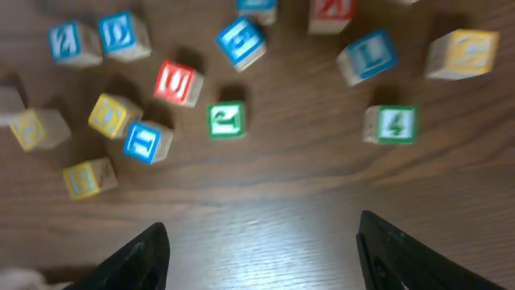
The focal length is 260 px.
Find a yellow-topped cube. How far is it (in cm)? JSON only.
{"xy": [40, 129], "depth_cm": 24.5}
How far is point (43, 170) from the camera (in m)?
0.282
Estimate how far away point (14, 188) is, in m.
0.289
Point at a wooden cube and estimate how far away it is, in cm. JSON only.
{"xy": [115, 112], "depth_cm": 23.6}
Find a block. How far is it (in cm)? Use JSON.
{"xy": [462, 51], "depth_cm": 19.9}
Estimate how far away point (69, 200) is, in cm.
28.2
